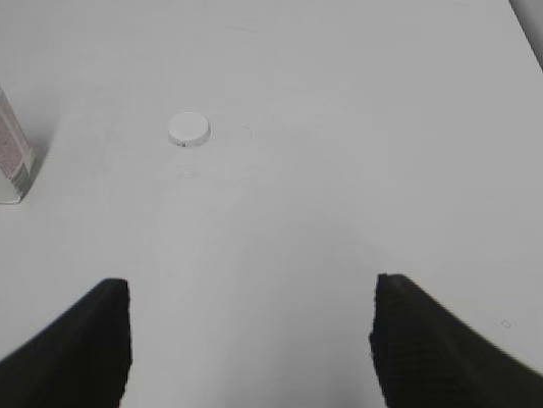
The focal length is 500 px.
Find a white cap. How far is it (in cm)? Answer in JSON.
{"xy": [188, 126], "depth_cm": 47.4}
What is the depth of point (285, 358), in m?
0.348
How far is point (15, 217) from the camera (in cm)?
41.6
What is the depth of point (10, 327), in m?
0.360
